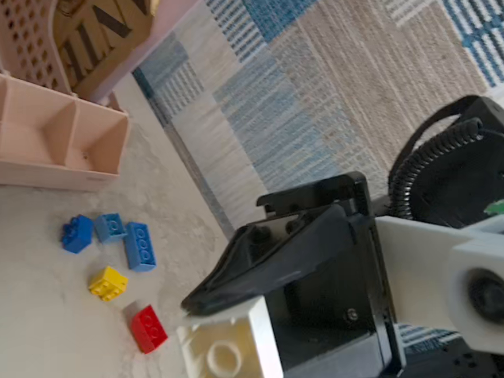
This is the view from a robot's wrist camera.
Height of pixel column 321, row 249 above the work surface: 314 millimeters
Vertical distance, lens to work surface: 367 millimeters
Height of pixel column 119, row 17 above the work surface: 172 millimeters
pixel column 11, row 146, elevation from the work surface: 39 millimeters
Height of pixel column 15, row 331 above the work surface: 0 millimeters
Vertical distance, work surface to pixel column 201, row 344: 274 millimeters
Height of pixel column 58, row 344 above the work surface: 0 millimeters
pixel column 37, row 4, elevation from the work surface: 80 millimeters
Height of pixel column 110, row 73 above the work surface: 128 millimeters
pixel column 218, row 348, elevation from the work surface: 279 millimeters
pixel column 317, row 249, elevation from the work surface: 313 millimeters
